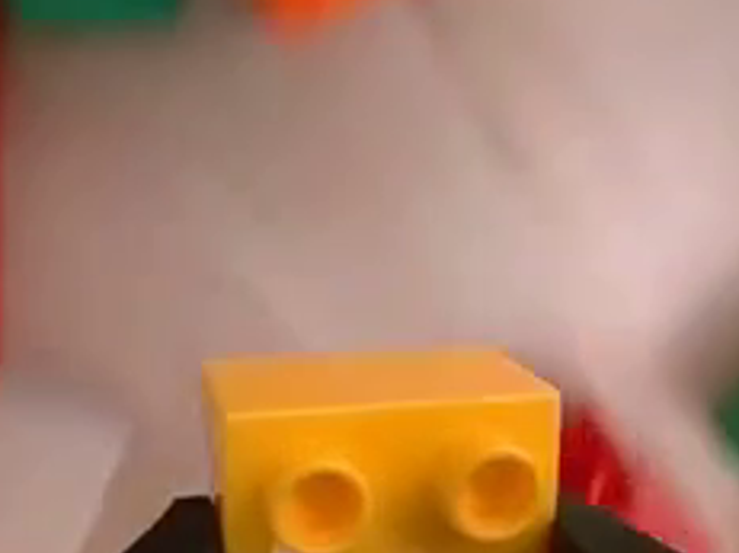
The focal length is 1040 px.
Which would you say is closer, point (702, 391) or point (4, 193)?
point (4, 193)

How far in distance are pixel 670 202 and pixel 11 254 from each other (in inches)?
4.39

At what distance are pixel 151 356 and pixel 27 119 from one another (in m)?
0.045

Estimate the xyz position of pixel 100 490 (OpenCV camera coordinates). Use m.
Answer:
(-0.047, 0.037, 0.176)

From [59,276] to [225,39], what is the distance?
0.049 m

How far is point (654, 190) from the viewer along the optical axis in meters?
0.180

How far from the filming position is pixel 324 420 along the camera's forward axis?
0.092m

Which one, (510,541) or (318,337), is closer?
(510,541)

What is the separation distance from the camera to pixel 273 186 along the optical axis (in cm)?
17.4

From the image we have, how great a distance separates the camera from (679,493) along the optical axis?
201mm

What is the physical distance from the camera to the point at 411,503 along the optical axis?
3.72 inches

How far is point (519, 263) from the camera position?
0.182 meters

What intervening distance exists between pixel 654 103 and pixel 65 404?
0.358ft

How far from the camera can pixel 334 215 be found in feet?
0.579

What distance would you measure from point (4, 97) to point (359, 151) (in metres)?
0.058

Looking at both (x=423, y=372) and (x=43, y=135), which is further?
(x=43, y=135)

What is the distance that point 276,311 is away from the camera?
18.1 cm

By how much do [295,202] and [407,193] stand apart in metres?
0.019

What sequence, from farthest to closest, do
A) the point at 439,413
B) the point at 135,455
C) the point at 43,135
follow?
1. the point at 135,455
2. the point at 43,135
3. the point at 439,413

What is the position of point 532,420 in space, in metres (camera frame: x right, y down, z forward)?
(0.015, 0.013, 0.096)

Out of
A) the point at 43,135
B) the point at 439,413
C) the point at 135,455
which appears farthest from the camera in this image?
the point at 135,455

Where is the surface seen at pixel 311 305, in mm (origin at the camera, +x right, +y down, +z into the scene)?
(-10, 5, 182)

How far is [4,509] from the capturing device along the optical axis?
17.5 cm
